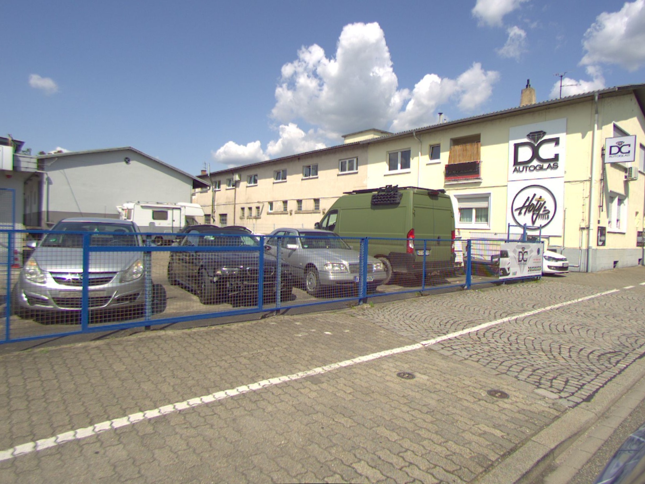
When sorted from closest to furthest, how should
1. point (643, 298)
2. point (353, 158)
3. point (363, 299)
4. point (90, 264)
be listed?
point (90, 264), point (363, 299), point (643, 298), point (353, 158)

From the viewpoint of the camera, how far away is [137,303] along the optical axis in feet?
18.5

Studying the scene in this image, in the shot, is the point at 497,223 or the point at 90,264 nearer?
the point at 90,264

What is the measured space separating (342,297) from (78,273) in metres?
4.86

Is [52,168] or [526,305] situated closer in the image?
[526,305]

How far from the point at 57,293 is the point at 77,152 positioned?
96.4 feet

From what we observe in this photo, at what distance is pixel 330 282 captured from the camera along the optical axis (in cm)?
821

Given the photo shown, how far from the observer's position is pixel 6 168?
10810 mm

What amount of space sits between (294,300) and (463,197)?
53.5ft

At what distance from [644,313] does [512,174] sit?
41.5ft

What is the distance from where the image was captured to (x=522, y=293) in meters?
9.84

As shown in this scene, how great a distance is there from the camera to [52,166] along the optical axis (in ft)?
92.7

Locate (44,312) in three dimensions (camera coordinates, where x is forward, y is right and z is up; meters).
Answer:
(5.30, -3.69, -0.90)

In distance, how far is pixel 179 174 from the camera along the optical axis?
34060 millimetres

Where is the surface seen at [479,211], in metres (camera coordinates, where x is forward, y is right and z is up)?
(21.22, 8.35, 1.56)

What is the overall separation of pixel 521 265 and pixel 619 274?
6.50 meters

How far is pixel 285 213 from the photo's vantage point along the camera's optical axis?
111 ft

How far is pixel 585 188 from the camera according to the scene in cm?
1709

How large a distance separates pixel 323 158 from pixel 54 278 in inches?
1023

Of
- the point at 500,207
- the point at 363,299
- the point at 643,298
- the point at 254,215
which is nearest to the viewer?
the point at 363,299

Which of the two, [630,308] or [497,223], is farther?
[497,223]

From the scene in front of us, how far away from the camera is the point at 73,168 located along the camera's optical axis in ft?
95.4

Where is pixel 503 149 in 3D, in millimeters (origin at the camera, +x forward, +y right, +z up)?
(19677, 8926, 4406)
